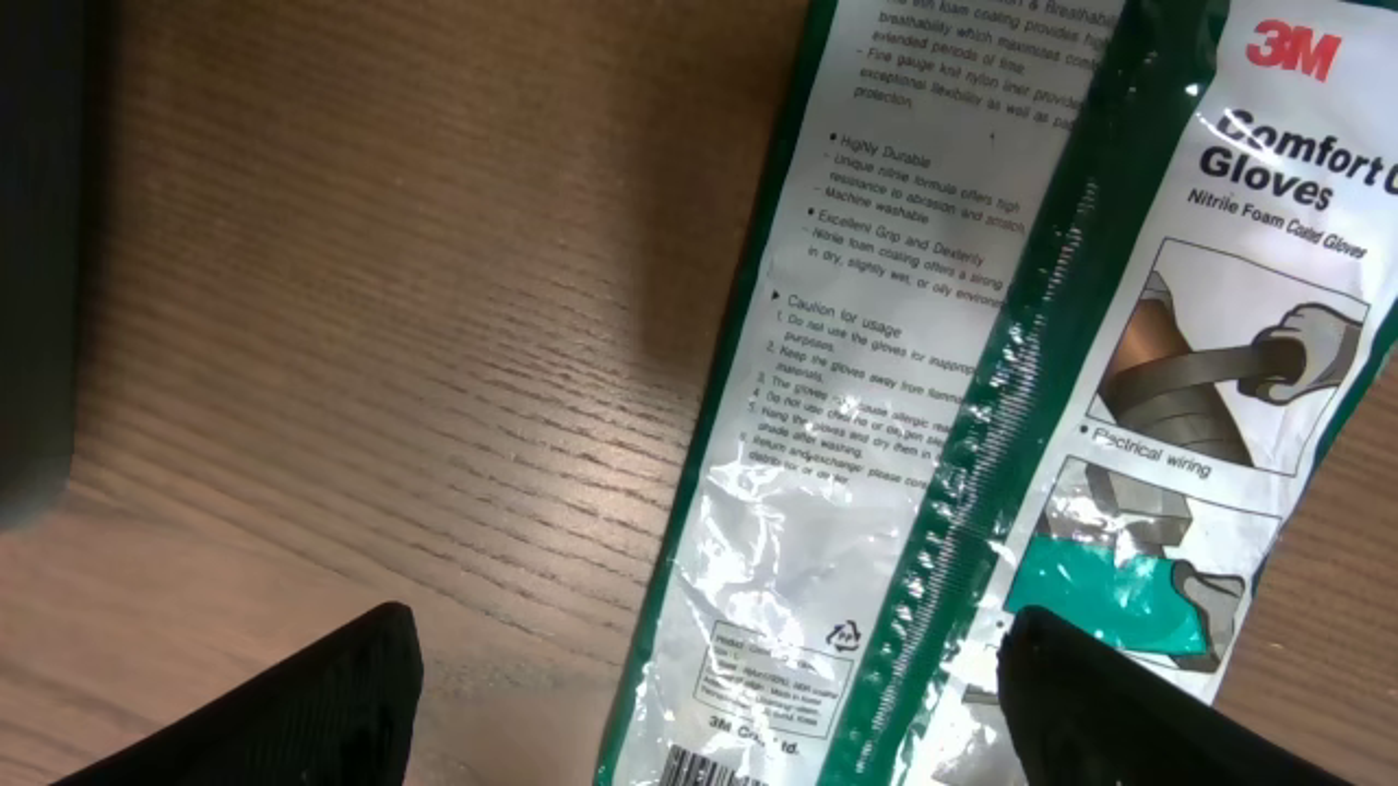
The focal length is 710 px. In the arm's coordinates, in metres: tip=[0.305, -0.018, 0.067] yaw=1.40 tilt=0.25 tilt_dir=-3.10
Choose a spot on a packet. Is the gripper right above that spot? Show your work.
Packet: at (1032, 400)
Going straight down, the gripper lands at: (717, 471)
Error right in the picture ~ 0.068 m
Error up in the picture ~ 0.020 m
Picture right, in the arm's axes = (cos(yaw), sin(yaw)) = (cos(1.40), sin(1.40)) = (0.170, 0.985)
Picture up, in the arm's axes = (-sin(yaw), cos(yaw)) = (-0.985, 0.170)
Move = error right * picture right + error up * picture up = 0.068 * (0.170, 0.985) + 0.020 * (-0.985, 0.170) = (-0.008, 0.070) m
Target = tip + move = (0.305, -0.018) + (-0.008, 0.070) = (0.297, 0.052) m
Distance to move = sqrt((-0.008)**2 + 0.070**2) = 0.070 m
Lined up (within 0.02 m)? 0.070 >= 0.02, so no
